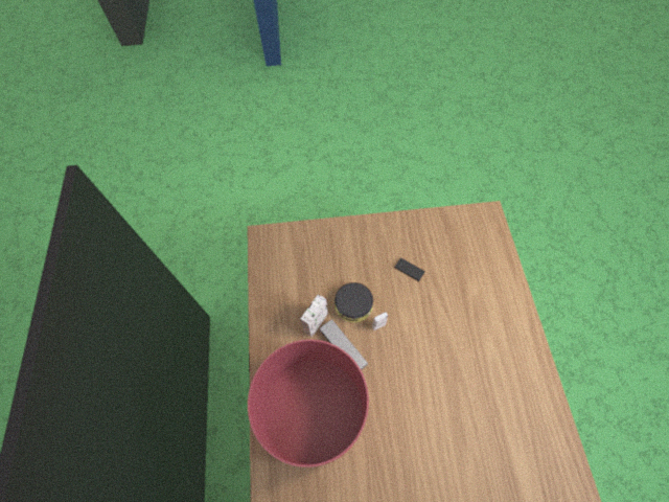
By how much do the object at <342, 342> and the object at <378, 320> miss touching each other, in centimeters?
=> 6
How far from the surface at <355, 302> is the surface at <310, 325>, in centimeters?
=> 12
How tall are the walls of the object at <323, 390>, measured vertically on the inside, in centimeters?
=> 14
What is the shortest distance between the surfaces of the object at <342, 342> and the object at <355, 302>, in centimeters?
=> 2
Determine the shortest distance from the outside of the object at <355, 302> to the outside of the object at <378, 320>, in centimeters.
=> 2
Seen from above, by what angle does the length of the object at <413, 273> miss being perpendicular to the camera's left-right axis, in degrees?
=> 54
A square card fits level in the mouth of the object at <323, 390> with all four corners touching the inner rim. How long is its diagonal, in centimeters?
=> 20
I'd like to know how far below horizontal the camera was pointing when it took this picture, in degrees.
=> 63
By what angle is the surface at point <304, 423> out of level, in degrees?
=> 0
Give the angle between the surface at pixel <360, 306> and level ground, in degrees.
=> 0
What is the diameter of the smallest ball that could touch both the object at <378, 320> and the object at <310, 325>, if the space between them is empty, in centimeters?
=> 10
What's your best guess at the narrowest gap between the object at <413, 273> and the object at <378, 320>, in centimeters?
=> 13
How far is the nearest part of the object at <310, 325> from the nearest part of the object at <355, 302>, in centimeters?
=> 2
